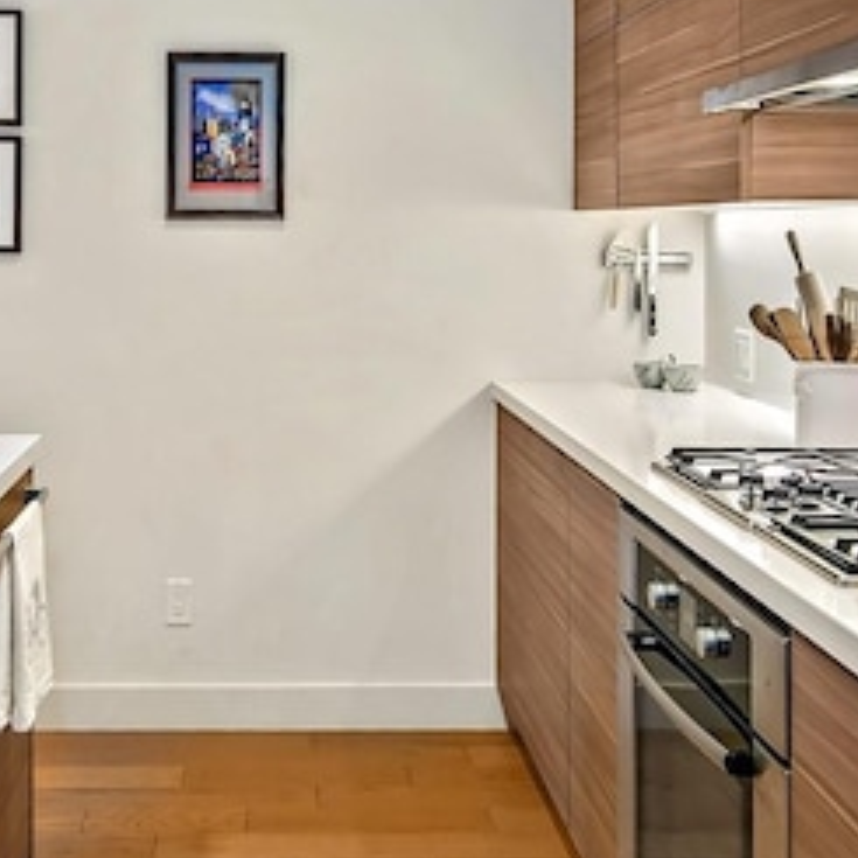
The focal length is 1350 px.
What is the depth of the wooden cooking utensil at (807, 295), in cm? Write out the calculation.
Edge pixels: (797, 233), (821, 360)
True size ≈ 25.2 cm
Apparent size = √((821 − 797)² + (360 − 233)²) = 129 px
Depth = focal length × true size ÷ apparent size = 1350 × 25.2 ÷ 129 = 263.7 cm
